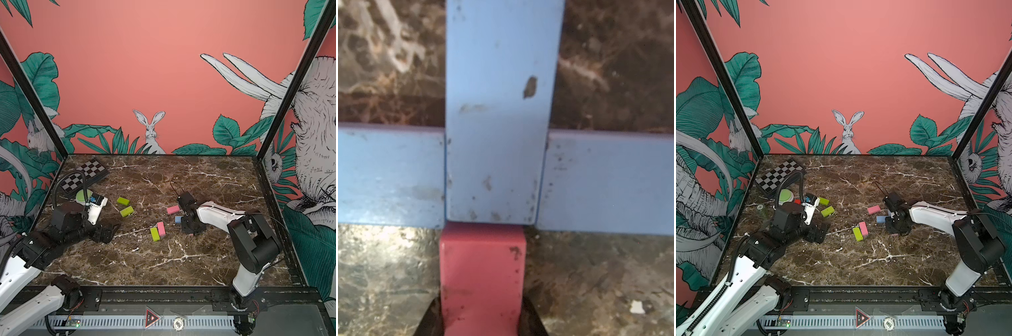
* **jaws-to-pink block seen at (480, 268) translation:** Right 0.1 cm, up 3.2 cm, back 1.0 cm.
